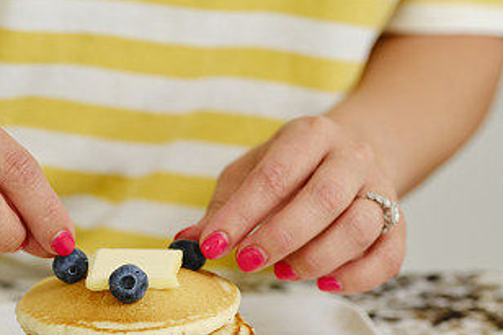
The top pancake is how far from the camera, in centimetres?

83.9

